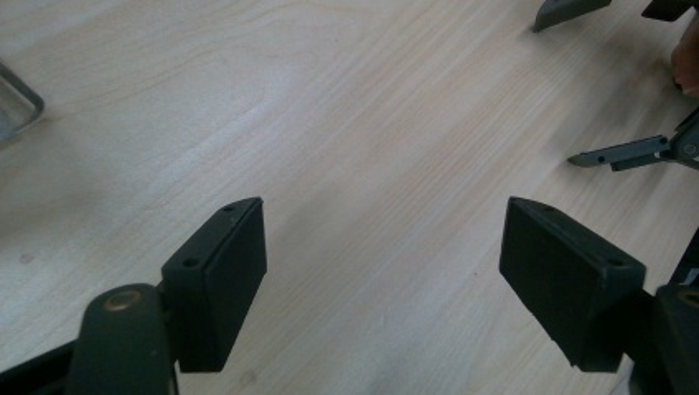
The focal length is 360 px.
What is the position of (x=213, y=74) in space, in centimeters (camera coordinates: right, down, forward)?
(-5.6, -5.0, 14.5)

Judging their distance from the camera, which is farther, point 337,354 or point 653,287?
point 653,287

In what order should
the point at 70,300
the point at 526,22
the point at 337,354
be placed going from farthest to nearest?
the point at 526,22 > the point at 337,354 > the point at 70,300

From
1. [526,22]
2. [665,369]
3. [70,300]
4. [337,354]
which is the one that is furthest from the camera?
[526,22]

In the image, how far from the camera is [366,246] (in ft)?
0.517

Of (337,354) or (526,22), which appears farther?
(526,22)

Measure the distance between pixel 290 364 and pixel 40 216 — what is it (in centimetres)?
10.2

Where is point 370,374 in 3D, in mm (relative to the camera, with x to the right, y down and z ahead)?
(8, 75, 150)

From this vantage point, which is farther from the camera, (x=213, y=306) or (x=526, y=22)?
(x=526, y=22)

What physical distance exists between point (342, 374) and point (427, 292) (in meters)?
0.052

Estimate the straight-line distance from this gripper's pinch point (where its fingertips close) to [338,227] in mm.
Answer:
44

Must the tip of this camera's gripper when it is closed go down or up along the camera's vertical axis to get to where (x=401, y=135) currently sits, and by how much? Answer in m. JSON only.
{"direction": "up", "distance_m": 0.037}

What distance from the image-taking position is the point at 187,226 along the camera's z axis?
0.440 ft

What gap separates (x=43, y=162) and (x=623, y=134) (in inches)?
11.87

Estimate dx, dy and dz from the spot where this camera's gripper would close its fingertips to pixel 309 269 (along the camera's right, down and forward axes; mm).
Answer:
(-26, 22, 34)

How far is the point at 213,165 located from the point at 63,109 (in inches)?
2.11

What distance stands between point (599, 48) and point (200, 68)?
0.244 meters

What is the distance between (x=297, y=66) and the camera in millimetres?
158

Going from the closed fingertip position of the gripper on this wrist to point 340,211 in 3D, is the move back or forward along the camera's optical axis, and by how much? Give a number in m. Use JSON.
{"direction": "forward", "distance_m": 0.042}

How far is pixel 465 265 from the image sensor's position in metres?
0.173

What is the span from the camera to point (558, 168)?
0.667 ft

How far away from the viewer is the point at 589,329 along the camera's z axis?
6.9cm

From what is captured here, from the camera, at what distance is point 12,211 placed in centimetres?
11.7

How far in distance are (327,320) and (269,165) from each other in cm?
6.8

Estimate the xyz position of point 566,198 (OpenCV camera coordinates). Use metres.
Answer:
(0.123, 0.000, 0.202)

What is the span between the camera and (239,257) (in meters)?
0.084

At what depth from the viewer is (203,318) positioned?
0.224ft
